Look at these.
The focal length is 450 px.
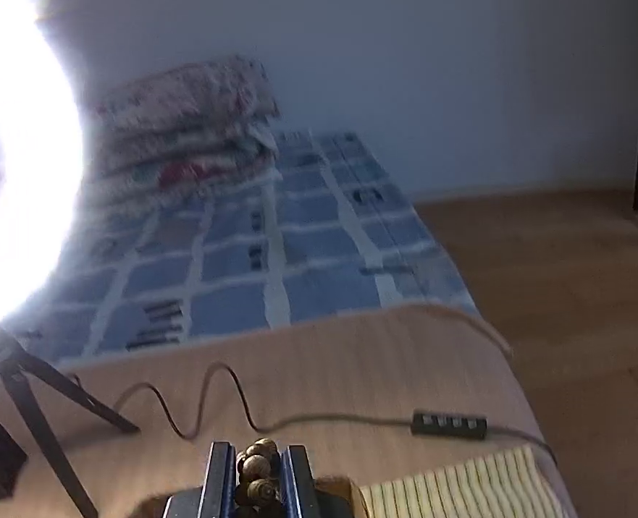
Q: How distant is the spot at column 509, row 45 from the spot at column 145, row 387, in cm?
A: 158.3 centimeters
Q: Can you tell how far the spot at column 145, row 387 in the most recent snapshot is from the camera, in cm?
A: 47.4 centimeters
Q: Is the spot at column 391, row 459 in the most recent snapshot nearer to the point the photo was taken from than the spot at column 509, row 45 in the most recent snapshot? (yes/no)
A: yes
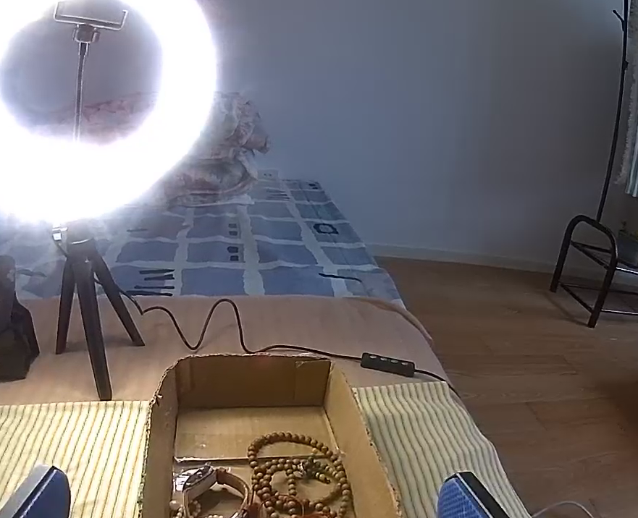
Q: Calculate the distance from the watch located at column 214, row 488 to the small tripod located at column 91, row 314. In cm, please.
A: 23.2 centimeters
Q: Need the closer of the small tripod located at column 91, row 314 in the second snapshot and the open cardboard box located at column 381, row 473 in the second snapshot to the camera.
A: the open cardboard box
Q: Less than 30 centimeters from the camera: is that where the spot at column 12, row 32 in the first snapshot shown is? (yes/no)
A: yes
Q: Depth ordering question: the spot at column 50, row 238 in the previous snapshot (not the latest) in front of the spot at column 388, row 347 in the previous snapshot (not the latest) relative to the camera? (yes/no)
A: yes
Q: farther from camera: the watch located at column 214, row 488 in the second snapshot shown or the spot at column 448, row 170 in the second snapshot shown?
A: the spot at column 448, row 170 in the second snapshot shown
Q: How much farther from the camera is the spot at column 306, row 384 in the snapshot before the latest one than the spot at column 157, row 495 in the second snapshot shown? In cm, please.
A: 16.4 centimeters
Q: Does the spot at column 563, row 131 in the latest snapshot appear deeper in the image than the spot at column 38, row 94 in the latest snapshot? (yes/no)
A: yes
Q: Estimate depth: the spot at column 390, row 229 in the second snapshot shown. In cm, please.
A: 187.9 centimeters
